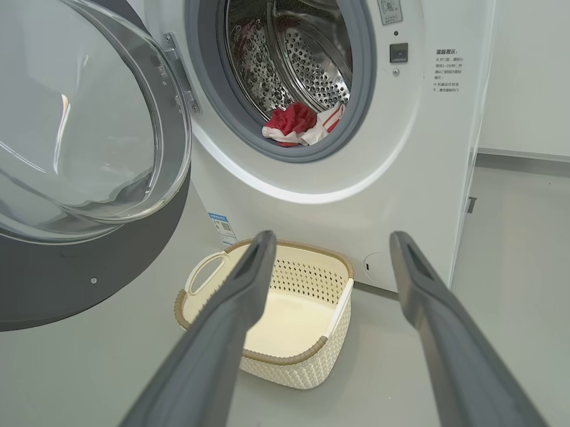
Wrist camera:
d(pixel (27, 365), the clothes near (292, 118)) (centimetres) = 78.7
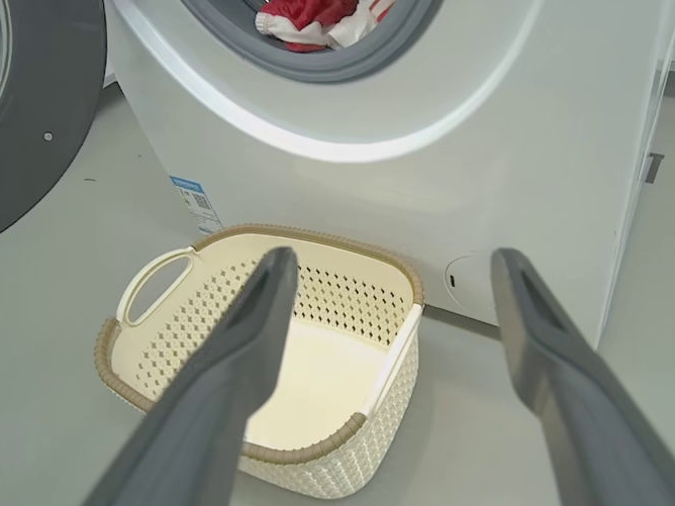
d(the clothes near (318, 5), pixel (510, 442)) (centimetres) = 48.6
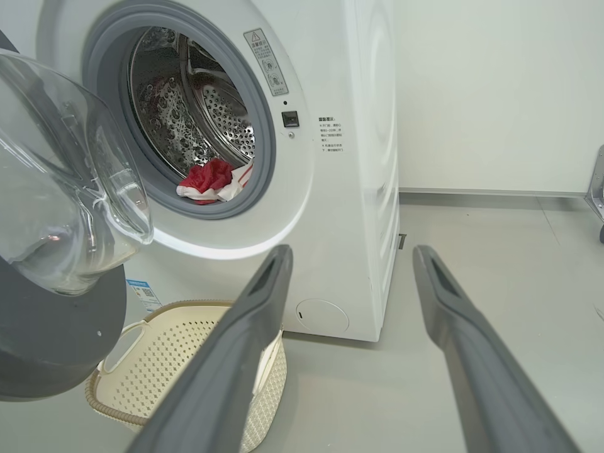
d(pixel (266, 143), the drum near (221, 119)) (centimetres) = 48.2
